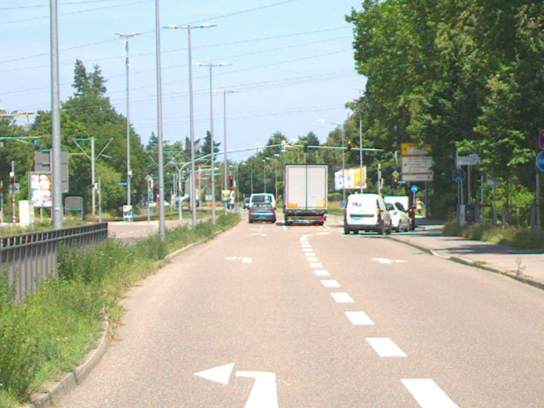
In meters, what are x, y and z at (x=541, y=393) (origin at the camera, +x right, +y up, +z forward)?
(2.08, -1.45, 18.21)

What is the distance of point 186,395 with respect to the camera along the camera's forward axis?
17.9 metres

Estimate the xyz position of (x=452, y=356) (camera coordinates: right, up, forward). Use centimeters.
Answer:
(170, -143, 2230)

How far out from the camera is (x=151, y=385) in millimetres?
18827

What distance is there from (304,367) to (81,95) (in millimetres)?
21674

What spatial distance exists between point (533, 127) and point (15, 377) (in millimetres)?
55567

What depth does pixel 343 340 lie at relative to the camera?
81.9 ft

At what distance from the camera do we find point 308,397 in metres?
17.8

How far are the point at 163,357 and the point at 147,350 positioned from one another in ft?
3.33

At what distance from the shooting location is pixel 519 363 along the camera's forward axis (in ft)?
70.9

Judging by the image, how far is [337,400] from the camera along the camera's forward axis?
689 inches

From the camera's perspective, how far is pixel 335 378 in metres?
19.6

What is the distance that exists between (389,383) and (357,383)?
32 centimetres

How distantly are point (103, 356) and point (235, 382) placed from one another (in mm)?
1750

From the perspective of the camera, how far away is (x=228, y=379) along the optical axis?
1960cm

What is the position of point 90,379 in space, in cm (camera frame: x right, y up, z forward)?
(-141, -136, 1846)

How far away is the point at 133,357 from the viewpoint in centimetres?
2204
